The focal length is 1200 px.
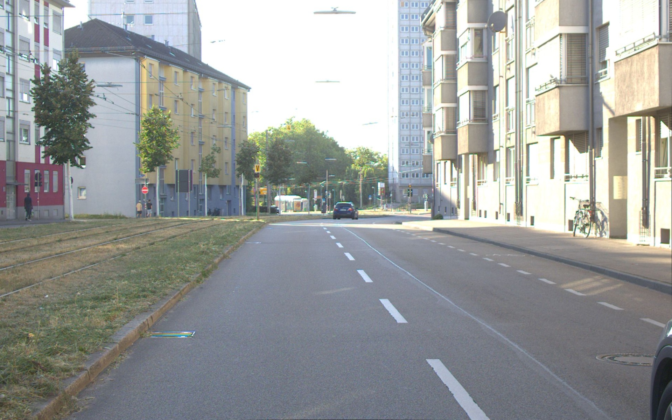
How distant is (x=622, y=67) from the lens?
31137 millimetres

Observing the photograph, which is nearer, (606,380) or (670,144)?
(606,380)

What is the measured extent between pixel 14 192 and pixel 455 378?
69753 millimetres

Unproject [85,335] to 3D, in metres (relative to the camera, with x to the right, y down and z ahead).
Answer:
(-2.31, 1.20, 11.15)

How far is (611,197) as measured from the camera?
32.4 metres

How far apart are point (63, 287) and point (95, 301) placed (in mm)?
3368

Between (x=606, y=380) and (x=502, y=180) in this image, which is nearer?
(x=606, y=380)

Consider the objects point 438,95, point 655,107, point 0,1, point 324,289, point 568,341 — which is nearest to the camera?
point 568,341

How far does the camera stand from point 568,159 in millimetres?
38435

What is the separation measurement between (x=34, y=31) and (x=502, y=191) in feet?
133

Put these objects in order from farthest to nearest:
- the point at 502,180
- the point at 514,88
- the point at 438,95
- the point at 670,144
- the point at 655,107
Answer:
the point at 438,95
the point at 502,180
the point at 514,88
the point at 670,144
the point at 655,107

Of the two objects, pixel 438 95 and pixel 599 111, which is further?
pixel 438 95

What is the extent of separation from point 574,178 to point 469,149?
18.6 m

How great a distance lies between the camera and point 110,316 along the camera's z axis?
41.3ft

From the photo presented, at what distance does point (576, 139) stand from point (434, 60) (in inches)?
1649

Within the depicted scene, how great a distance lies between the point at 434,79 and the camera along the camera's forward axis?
7814cm

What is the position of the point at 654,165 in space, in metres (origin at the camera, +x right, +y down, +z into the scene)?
(7.48, -0.95, 27.97)

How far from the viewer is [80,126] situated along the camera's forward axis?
56.2 m

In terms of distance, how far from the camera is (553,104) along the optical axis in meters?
35.9

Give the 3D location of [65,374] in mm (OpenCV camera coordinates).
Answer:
(-1961, 1230, 8787)

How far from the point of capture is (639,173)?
96.9ft

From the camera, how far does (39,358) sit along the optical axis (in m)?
8.83

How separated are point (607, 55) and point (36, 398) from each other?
27.3 meters
